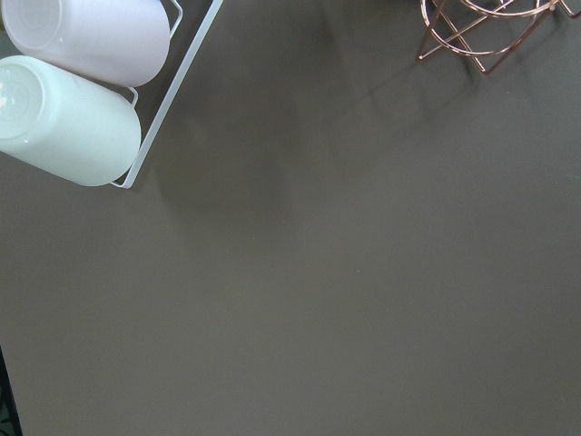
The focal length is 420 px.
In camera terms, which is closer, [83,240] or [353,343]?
[353,343]

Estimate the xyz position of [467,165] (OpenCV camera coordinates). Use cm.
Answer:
(15.6, -4.9, 37.4)

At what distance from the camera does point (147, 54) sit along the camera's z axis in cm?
30.0

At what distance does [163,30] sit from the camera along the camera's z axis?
30.5 cm

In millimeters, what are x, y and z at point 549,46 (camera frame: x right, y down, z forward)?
(228, -153, 370)

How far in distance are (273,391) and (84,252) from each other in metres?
0.22

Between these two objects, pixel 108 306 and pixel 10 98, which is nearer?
pixel 10 98

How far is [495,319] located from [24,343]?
44.1 cm

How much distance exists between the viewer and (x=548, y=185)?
0.37 m

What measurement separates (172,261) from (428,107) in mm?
274

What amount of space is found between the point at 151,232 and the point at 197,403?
166 millimetres

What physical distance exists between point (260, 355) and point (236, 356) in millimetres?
23

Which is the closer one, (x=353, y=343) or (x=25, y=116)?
(x=25, y=116)

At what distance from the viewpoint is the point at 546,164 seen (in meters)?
0.37

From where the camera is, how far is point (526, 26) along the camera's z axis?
37.2 cm

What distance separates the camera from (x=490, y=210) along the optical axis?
0.37m

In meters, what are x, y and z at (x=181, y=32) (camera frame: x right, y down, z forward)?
(-0.104, -0.178, 0.400)

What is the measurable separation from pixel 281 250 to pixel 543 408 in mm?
264

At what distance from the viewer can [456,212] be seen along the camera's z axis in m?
0.37

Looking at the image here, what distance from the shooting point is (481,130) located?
1.226ft

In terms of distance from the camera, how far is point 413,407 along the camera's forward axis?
0.37 m

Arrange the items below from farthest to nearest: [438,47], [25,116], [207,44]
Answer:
[207,44] > [438,47] > [25,116]

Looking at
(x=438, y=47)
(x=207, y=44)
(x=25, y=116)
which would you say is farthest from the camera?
(x=207, y=44)
